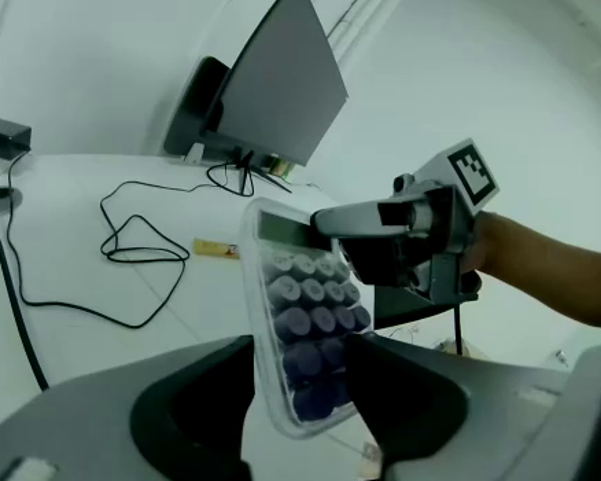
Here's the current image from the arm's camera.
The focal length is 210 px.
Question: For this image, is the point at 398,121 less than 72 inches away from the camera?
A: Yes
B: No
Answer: A

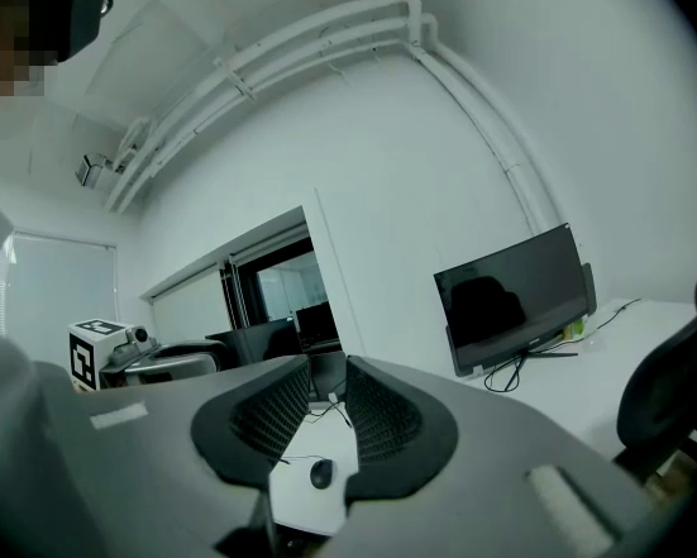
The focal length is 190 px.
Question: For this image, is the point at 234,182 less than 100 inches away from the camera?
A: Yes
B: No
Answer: A

